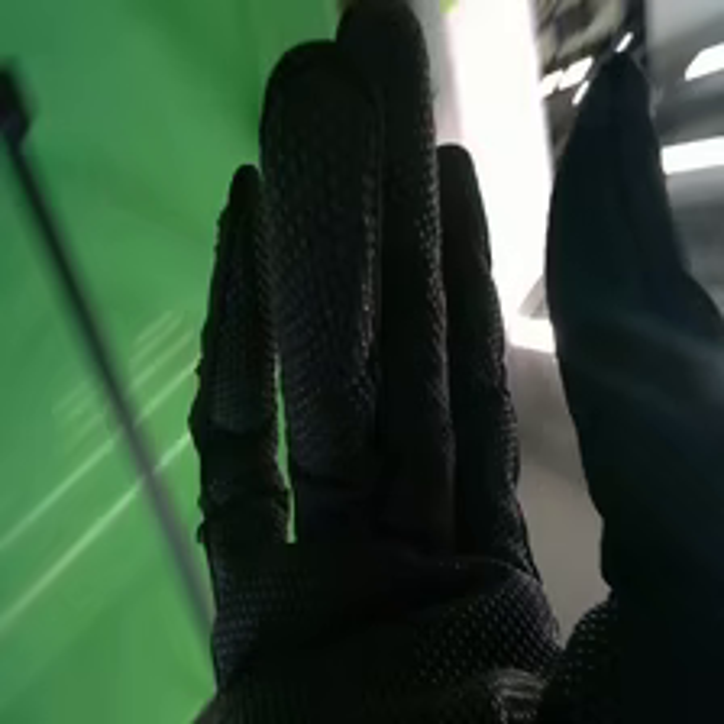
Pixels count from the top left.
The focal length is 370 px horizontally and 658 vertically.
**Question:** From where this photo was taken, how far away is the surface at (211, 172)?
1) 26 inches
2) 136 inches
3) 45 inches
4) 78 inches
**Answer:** 3)

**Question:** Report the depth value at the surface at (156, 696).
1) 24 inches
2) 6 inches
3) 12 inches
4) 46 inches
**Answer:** 4)

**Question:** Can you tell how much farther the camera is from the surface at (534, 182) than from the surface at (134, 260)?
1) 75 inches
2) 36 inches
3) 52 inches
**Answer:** 1)

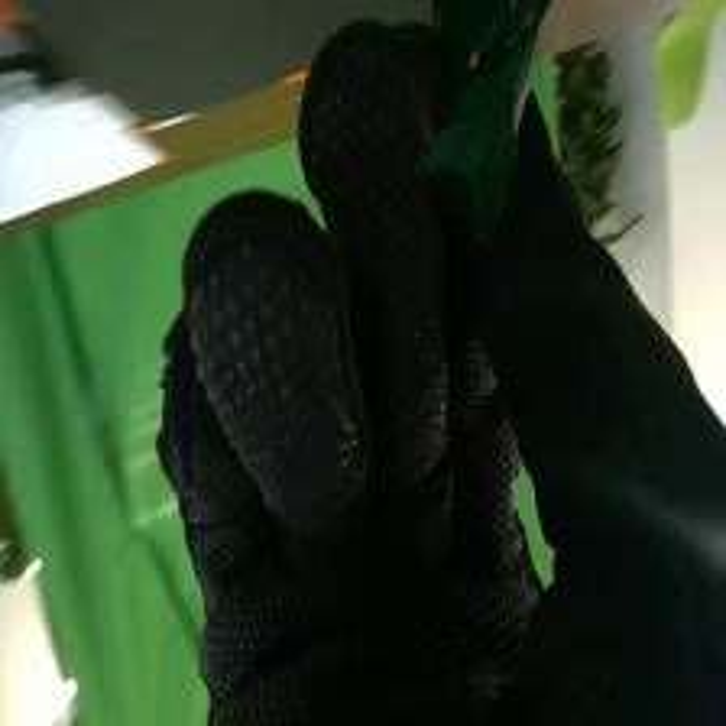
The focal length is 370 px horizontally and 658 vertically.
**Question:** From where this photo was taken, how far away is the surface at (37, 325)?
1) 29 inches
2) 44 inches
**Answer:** 2)

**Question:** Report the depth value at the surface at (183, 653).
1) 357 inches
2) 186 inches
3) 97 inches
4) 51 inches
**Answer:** 4)

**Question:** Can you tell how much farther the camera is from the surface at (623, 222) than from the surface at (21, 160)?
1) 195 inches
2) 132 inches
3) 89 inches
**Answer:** 3)

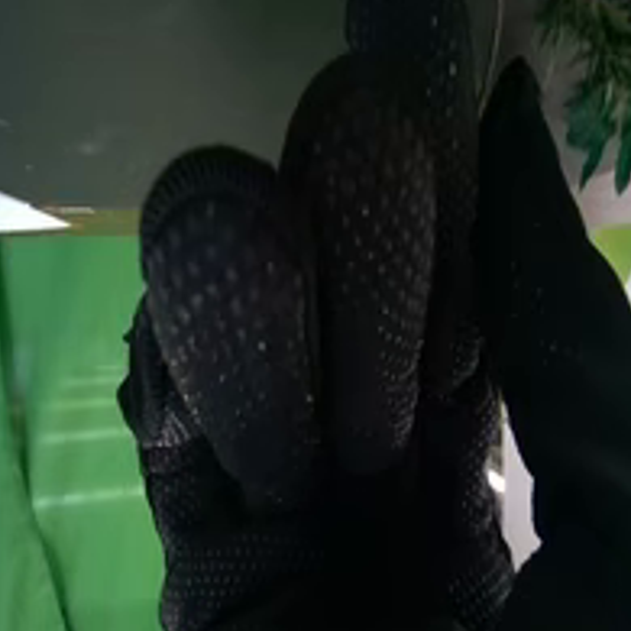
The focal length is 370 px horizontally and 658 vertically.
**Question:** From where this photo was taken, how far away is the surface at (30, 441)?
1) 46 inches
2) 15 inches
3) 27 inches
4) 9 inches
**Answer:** 1)

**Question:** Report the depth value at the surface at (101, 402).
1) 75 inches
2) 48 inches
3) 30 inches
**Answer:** 2)

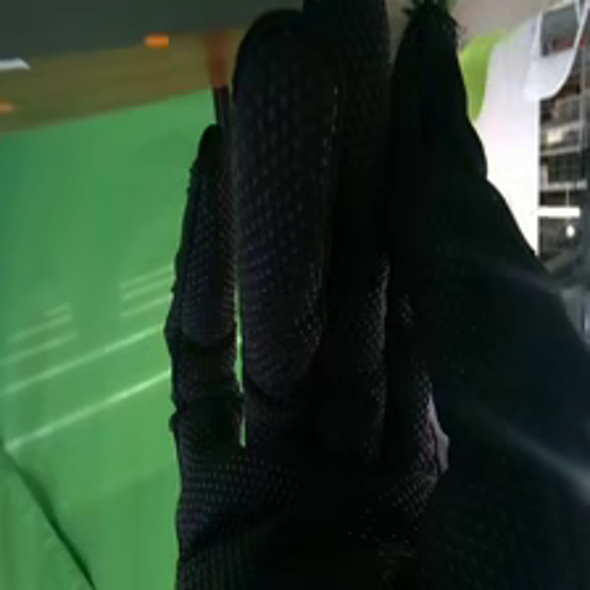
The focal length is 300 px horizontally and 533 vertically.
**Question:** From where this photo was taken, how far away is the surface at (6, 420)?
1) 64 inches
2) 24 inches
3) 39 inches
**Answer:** 3)

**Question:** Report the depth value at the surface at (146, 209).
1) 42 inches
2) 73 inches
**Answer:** 1)

